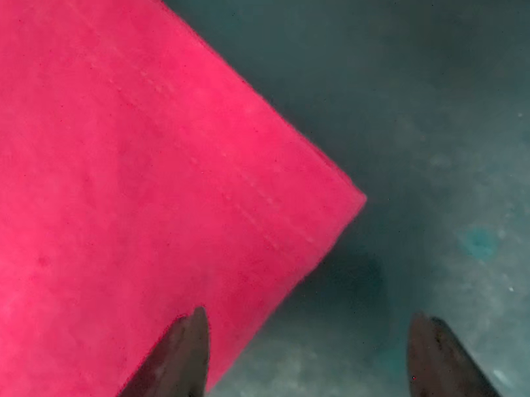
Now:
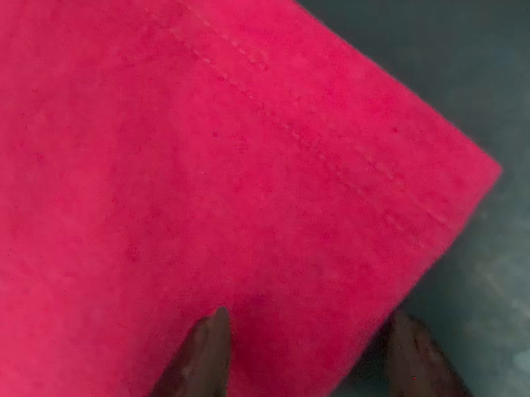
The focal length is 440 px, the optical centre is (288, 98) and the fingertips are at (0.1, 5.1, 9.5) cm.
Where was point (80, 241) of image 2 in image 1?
out of view
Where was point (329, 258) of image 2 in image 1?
[215, 269]
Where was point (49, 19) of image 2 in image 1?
out of view
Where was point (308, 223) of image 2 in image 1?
[199, 238]
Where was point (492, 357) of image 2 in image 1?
[355, 357]
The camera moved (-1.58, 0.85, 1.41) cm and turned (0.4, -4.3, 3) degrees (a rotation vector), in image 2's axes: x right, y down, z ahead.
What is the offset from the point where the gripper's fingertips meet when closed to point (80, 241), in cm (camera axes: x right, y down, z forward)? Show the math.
In image 1: out of view, so can't triangulate
Depth by eye ≈ 10.2 cm
Right of the camera ≈ -4.8 cm
Down from the camera ≈ 3.1 cm
Offset = (right, down, depth) - fingertips = (-4.8, 3.1, 10.2) - (0.1, 5.1, 9.5) = (-4.9, -2.0, 0.7) cm
Between the fingers? maybe
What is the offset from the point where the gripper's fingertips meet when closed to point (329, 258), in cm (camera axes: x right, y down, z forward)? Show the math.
In image 1: (215, 269)
Lens distortion: small
Corrected for the turn = (215, 269) rotated by (-0.4, 4.3, -3) degrees = (257, 274)
Disparity in x = 257 - 329 = -72 px
Pixels from centre = 257 - 288 = -31 px
Depth = (focal length · move right - pixels from centre · move ahead) / disparity = (440 · (-1.58) - (-31) · 1.41) / (-72) = (-695.2 - (-43.71)) / (-72) = -651.49 / (-72) = 9.0 cm
Right of the camera ≈ 0.9 cm
Down from the camera ≈ 3.1 cm
Offset = (right, down, depth) - fingertips = (0.9, 3.1, 9.0) - (0.1, 5.1, 9.5) = (0.8, -2.0, -0.5) cm
Between the fingers? no
